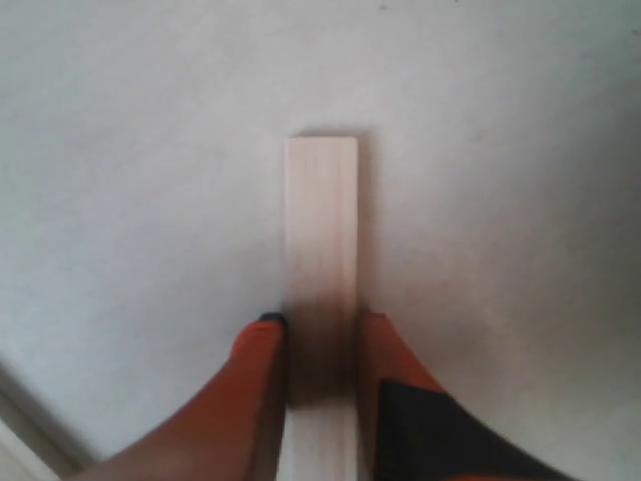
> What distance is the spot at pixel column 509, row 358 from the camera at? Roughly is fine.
It's about 5in away.
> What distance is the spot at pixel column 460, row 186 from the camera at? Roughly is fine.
It's about 5in away.
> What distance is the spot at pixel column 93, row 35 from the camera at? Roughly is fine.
It's about 5in away.
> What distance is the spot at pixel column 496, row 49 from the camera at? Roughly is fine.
It's about 5in away.
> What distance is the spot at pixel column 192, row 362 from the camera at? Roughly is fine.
It's about 5in away.
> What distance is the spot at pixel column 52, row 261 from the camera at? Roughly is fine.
It's about 5in away.
